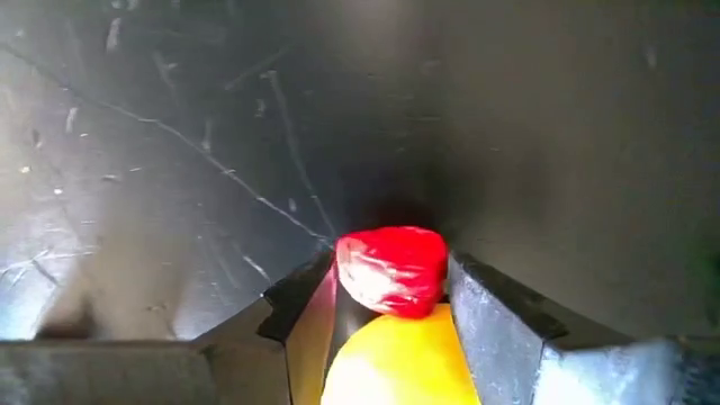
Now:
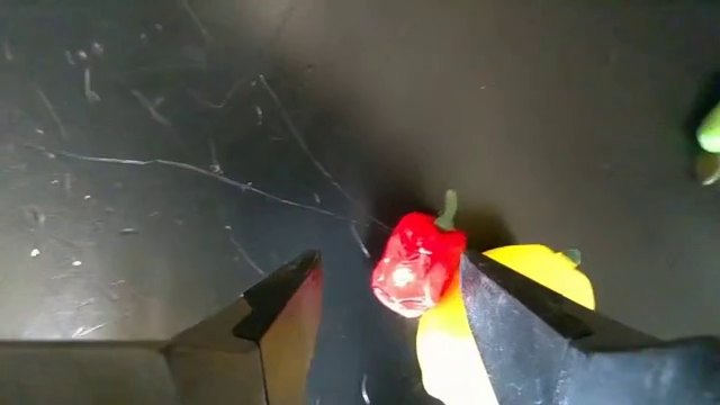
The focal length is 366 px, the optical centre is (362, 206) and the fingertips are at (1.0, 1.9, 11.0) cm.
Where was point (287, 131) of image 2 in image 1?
[282, 132]
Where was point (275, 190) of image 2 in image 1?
[254, 184]
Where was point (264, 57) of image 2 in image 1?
[280, 52]
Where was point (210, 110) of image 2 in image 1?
[216, 90]
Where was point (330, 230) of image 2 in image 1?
[296, 239]
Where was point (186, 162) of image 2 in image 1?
[180, 132]
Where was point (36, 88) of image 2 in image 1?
[68, 24]
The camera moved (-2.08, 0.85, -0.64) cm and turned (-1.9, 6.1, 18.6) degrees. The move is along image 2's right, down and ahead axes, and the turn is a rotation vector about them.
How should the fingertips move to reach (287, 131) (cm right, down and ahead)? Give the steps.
Same point in image 1: (282, 132)
Lens distortion: small
Corrected for the turn = (282, 132) rotated by (1.9, -6.1, -18.6) degrees = (218, 154)
Shift in x = 218 − 287 = -69 px
Pixels from centre = 218 − 362 = -144 px
Depth = (focal length × move right − pixels from centre × move ahead) / shift = (366 × (-2.08) − (-144) × (-0.64)) / (-69) = (-761.28 − 92.16) / (-69) = -853.44 / (-69) = 12.4 cm
Right of the camera = (x − centre x) × depth / focal length = (287 − 362) × 12.4 / 366 = -2.5 cm
Down from the camera = (y − centre y) × depth / focal length = (131 − 206) × 12.4 / 366 = -2.5 cm
From the fingertips = (right, down, depth) − fingertips = (-2.5, -2.5, 12.4) − (1.0, 1.9, 11.0) = (-3.5, -4.4, 1.4) cm
Between the fingers? no
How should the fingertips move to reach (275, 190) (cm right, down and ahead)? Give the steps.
Same point in image 1: (254, 184)
Lens distortion: small
Corrected for the turn = (254, 184) rotated by (1.9, -6.1, -18.6) degrees = (207, 214)
Shift in x = 207 − 275 = -68 px
Pixels from centre = 207 − 362 = -155 px
Depth = (focal length × move right − pixels from centre × move ahead) / shift = (366 × (-2.08) − (-155) × (-0.64)) / (-68) = (-761.28 − 99.2) / (-68) = -860.48 / (-68) = 12.7 cm
Right of the camera = (x − centre x) × depth / focal length = (275 − 362) × 12.7 / 366 = -3.0 cm
Down from the camera = (y − centre y) × depth / focal length = (190 − 206) × 12.7 / 366 = -0.6 cm
From the fingertips = (right, down, depth) − fingertips = (-3.0, -0.6, 12.7) − (1.0, 1.9, 11.0) = (-4.0, -2.5, 1.7) cm
Between the fingers? no
